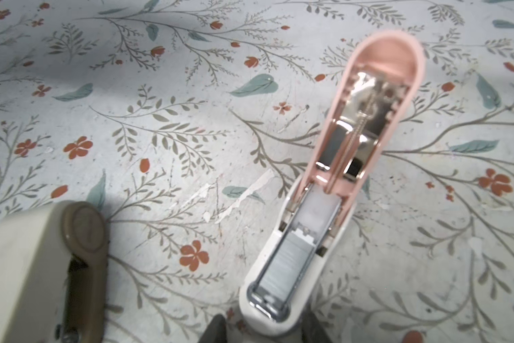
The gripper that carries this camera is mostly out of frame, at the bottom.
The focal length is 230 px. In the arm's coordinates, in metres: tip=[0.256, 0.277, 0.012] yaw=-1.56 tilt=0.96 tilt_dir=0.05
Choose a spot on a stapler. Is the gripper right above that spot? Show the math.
Stapler: at (28, 306)
Where the gripper would land: (261, 327)
Gap right in the image ≈ -0.075 m
Gap up in the image ≈ 0.006 m
Image right, in the arm's axes = (cos(yaw), sin(yaw)) = (cos(-1.56), sin(-1.56)) = (0.011, -1.000)
Image up, in the arm's axes = (-sin(yaw), cos(yaw)) = (1.000, 0.011)
Move = gap right * image right + gap up * image up = -0.075 * (0.011, -1.000) + 0.006 * (1.000, 0.011) = (0.005, 0.075) m
New position = tip + move = (0.256, 0.277) + (0.005, 0.075) = (0.261, 0.352) m
Length of the move = sqrt(0.005^2 + 0.075^2) = 0.075 m
Lined up (within 0.02 m)? 0.075 >= 0.02, so no
